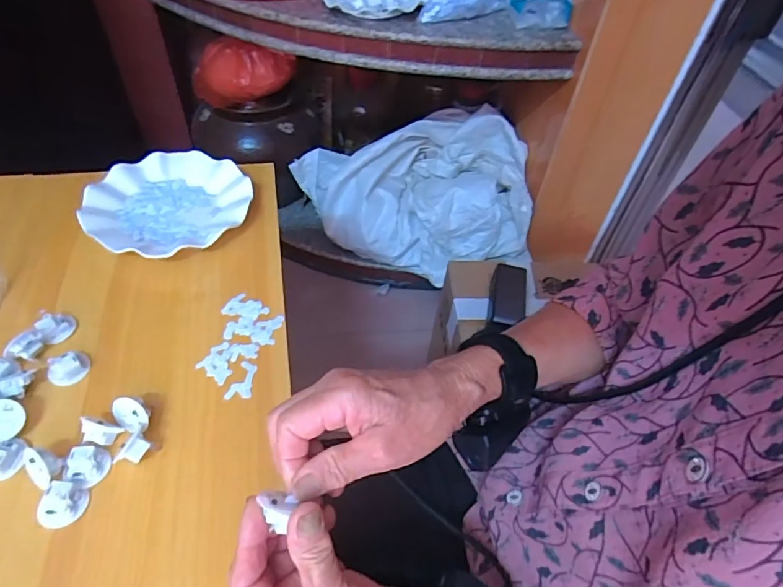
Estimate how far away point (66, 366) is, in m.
0.422
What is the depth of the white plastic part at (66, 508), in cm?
35.4
